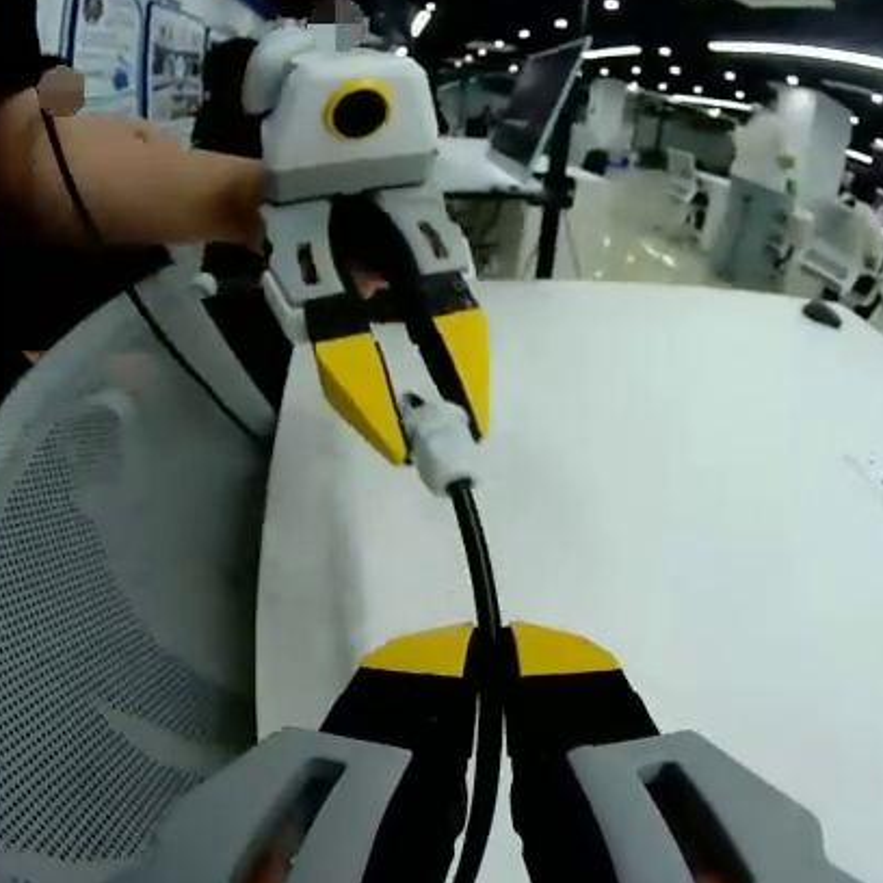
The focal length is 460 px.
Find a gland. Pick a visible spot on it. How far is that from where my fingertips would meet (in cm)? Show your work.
Where the fingertips would meet: pixel (483, 610), depth ≈ 12.5 cm
Gland: pixel (438, 442), depth ≈ 14.4 cm
Ahead = object depth - fingertip depth = 14.4 - 12.5 = 1.9 cm
Right of the fingertips ≈ -1.4 cm
Down from the fingertips ≈ -4.9 cm
Straight-line distance = sqrt(ahead^2 + right^2 + down^2) = sqrt(1.9^2 + (-1.4)^2 + (-4.9)^2) = 5.4 cm
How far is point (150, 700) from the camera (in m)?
0.158
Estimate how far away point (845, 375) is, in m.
0.555
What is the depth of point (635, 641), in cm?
23.9
